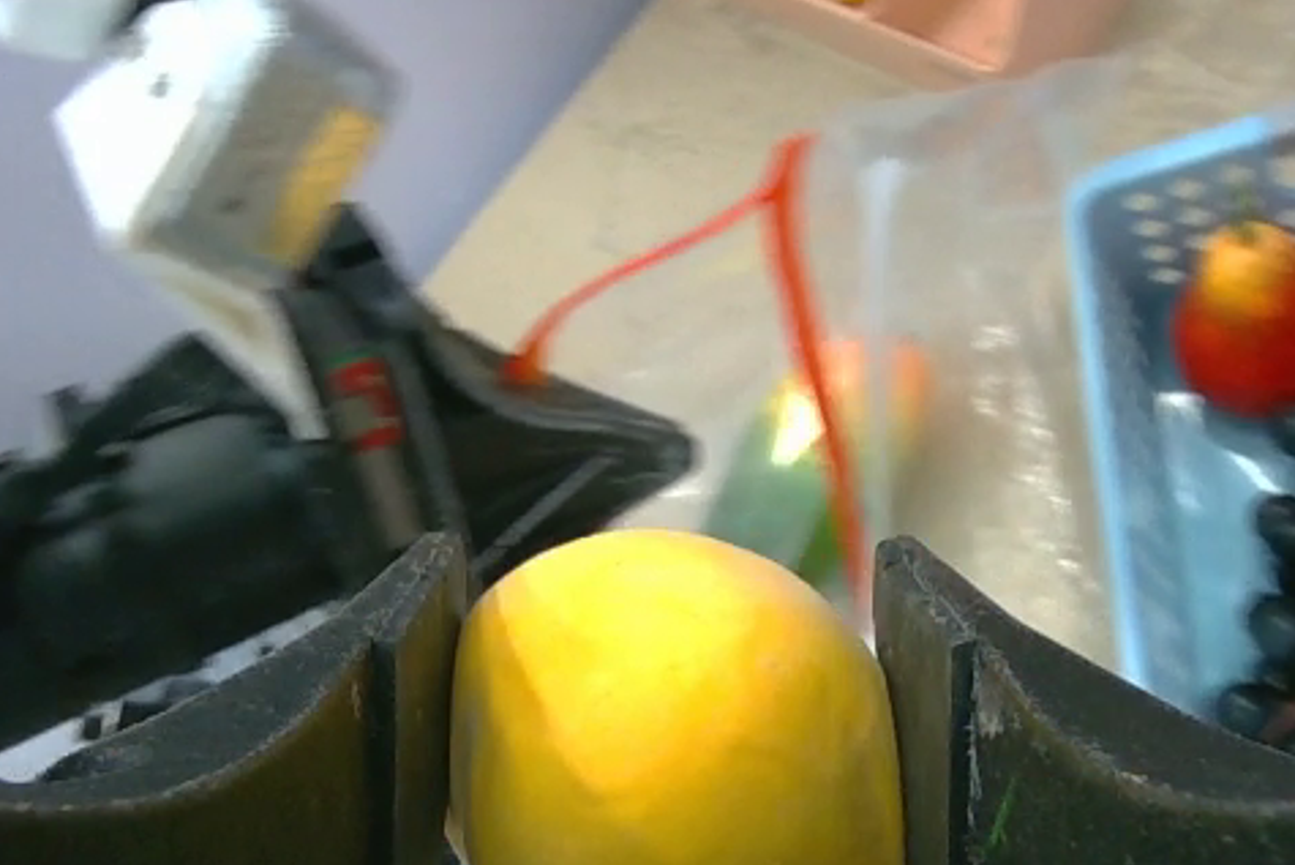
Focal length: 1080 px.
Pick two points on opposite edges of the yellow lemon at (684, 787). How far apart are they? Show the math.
Real size ≈ 4.9 cm
Edges: (451, 787), (898, 787)
Size in pixels = 898 - 451 = 447 px
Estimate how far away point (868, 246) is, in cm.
51.0
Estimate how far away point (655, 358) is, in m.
0.558
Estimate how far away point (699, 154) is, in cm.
59.8
